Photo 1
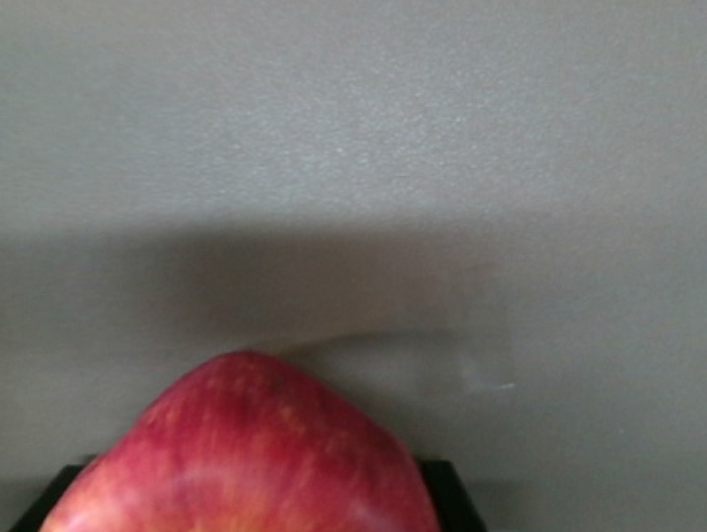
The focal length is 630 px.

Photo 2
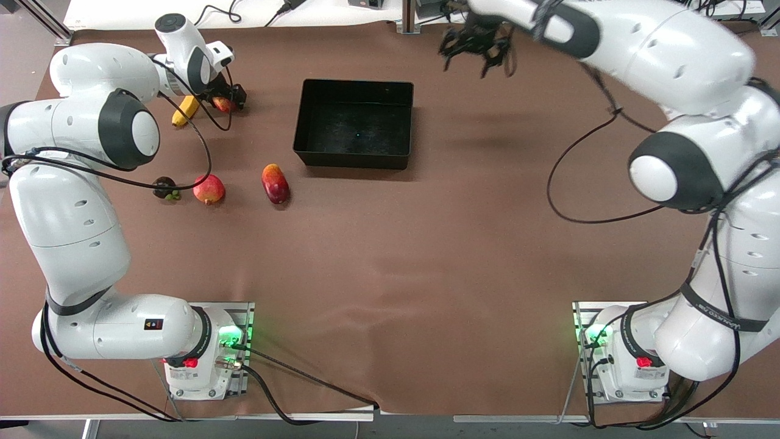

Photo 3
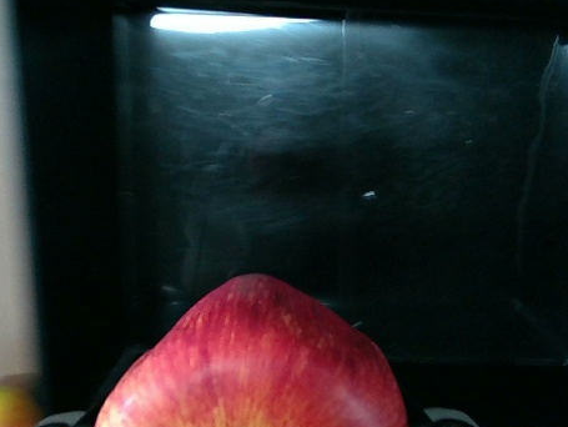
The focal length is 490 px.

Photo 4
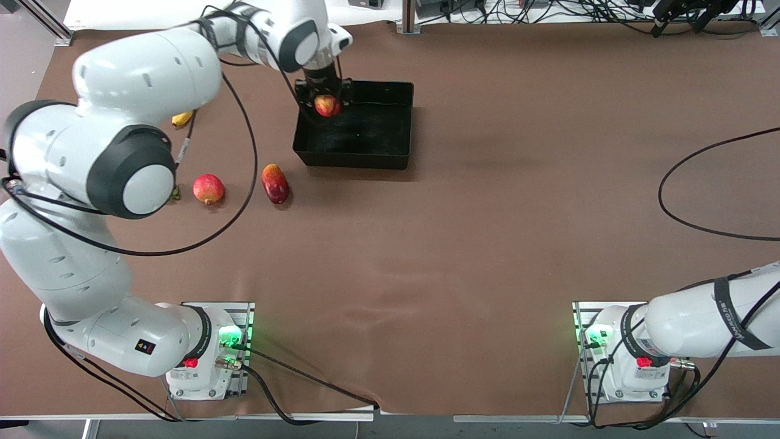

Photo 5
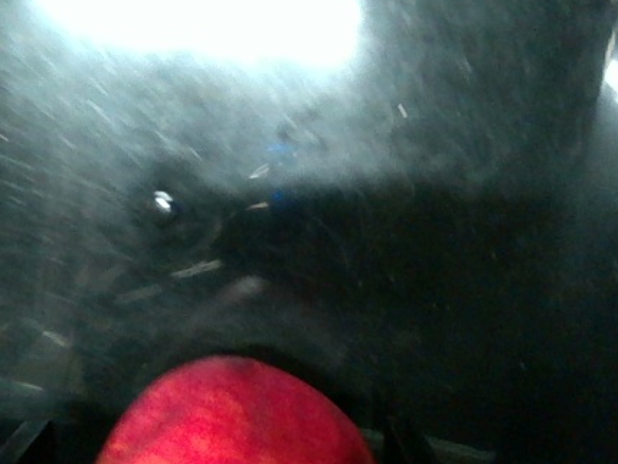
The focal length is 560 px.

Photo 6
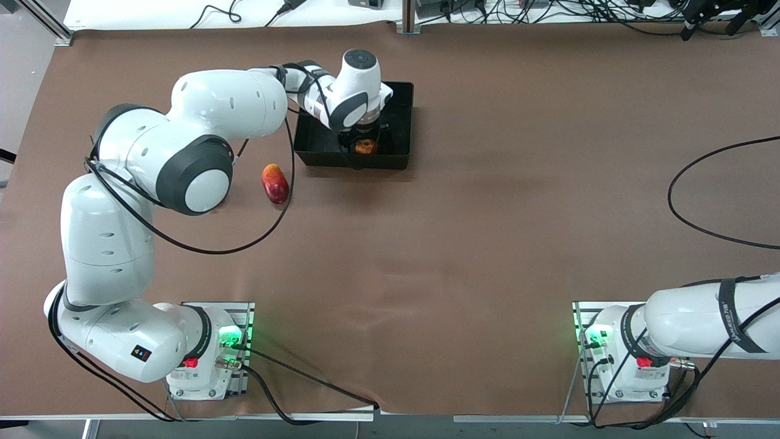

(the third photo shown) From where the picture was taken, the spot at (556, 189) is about 29.1cm away.
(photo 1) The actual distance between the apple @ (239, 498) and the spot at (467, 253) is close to 7.9cm.
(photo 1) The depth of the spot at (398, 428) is 14.9cm.
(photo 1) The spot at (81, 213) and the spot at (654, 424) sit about 14.2cm from each other.
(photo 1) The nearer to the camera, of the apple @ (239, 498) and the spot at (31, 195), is the apple @ (239, 498).
